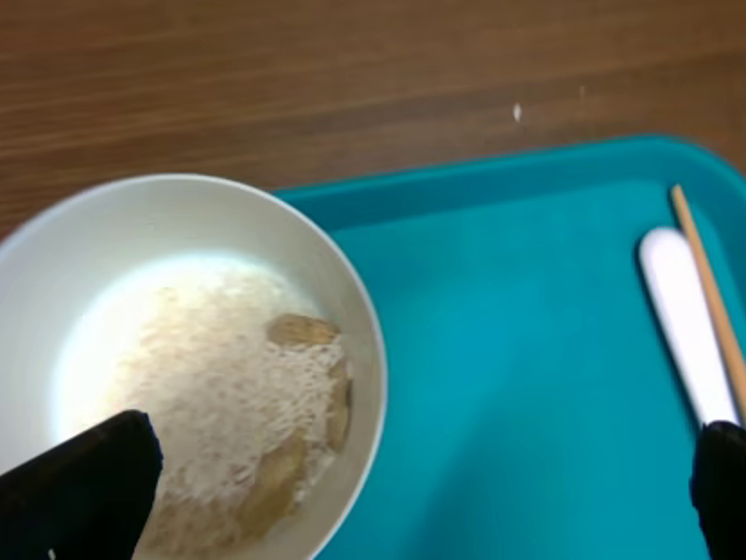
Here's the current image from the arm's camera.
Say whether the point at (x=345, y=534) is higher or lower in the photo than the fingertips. lower
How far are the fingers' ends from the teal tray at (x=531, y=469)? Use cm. 12.9 centimetres
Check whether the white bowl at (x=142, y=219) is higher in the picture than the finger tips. yes
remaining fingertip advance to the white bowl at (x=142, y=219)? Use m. 0.090 metres
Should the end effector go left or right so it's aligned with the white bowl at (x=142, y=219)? left
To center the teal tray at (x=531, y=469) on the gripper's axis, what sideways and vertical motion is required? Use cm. right 3.8 centimetres; down 9.4 centimetres
